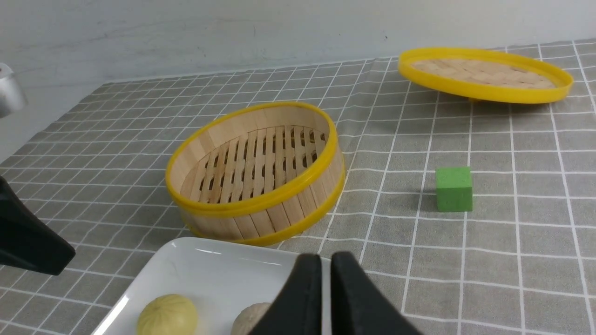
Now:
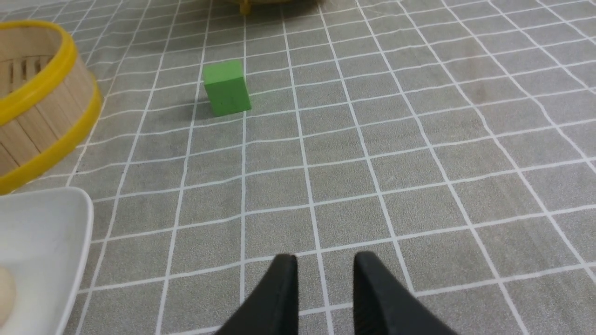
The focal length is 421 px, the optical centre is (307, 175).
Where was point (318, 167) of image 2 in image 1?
[533, 292]
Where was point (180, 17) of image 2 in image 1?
[411, 97]
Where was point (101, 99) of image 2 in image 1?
[345, 173]
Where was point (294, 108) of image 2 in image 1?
[514, 220]
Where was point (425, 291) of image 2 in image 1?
out of view
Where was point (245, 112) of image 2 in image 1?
[466, 213]
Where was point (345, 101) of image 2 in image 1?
[569, 224]
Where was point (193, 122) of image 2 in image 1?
[419, 212]
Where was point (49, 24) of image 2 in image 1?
[318, 109]
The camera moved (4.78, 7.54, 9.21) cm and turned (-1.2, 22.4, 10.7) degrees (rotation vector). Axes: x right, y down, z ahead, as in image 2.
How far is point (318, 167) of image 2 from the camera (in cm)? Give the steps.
Same point in image 1: (533, 292)
Lens distortion: small
With the camera's turn undone = (533, 292) rotated by (1.2, -22.4, -10.7) degrees = (364, 245)
Parallax in y = 245 − 167 = 78 px
Pixels from centre = 245 − 175 = 70 px
Depth = (focal length × move down − pixels from centre × move ahead) ÷ parallax = (421 × 7.54 − 70 × 9.21) ÷ 78 = (3174.34 − 644.7) ÷ 78 = 2529.64 ÷ 78 = 32.4 cm
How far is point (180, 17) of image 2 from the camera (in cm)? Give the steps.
Same point in image 1: (411, 97)
Lens distortion: small
With the camera's turn undone = (411, 97) rotated by (1.2, -22.4, -10.7) degrees = (228, 86)
Parallax in y = 86 − 17 = 69 px
Pixels from centre = 86 − 175 = -89 px
Depth = (focal length × move down − pixels from centre × move ahead) ÷ parallax = (421 × 7.54 − (-89) × 9.21) ÷ 69 = (3174.34 − (-819.69)) ÷ 69 = 3994.03 ÷ 69 = 57.9 cm
